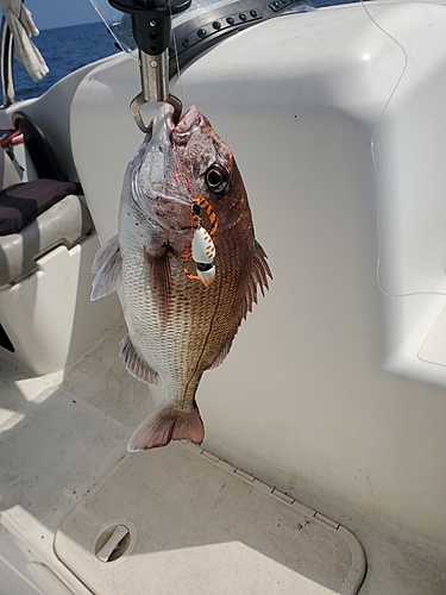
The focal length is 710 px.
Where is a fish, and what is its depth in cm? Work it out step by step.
Position in the image: (181, 268)
Opposite edges: (169, 442), (193, 106)
Apparent span = sqrt((193 - 169)^2 + (442 - 106)^2) = 337 px
Physical span ≈ 39.3 cm
Depth = focal length * physical span / apparent span = 710 * 39.3 / 337 = 82.8 cm
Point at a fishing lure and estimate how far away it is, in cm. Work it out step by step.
Position in the image: (202, 244)
Opposite edges: (200, 196), (205, 285)
Apparent span = sqrt((205 - 200)^2 + (285 - 196)^2) = 89 px
Physical span ≈ 9.2 cm
Depth = focal length * physical span / apparent span = 710 * 9.2 / 89 = 73.4 cm
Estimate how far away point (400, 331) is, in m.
1.134
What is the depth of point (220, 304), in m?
0.837
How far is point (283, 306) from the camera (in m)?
1.201
